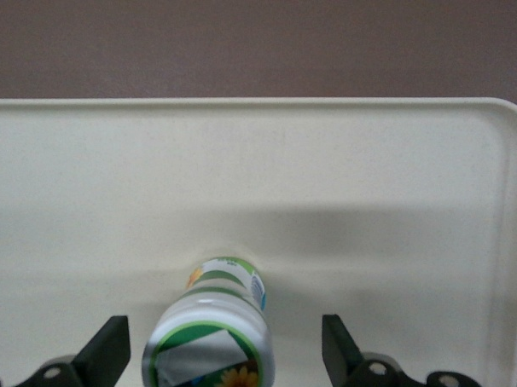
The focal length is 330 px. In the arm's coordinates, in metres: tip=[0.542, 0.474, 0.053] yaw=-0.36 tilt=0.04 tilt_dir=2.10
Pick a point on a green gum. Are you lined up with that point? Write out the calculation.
Green gum: pixel (213, 345)
Where the gripper would land: (227, 317)
Gap right in the picture ≈ -0.003 m
Gap up in the picture ≈ 0.000 m
Picture right, in the arm's axes = (cos(yaw), sin(yaw)) = (cos(-0.36), sin(-0.36)) = (0.936, -0.352)
Picture up, in the arm's axes = (-sin(yaw), cos(yaw)) = (0.352, 0.936)
Move = gap right * picture right + gap up * picture up = -0.003 * (0.936, -0.352) + 0.000 * (0.352, 0.936) = (-0.003, 0.001) m
New position = tip + move = (0.542, 0.474) + (-0.003, 0.001) = (0.539, 0.475) m
Length of the move = sqrt((-0.003)^2 + 0.001^2) = 0.003 m
Lined up (within 0.02 m)? 0.003 < 0.02, so yes
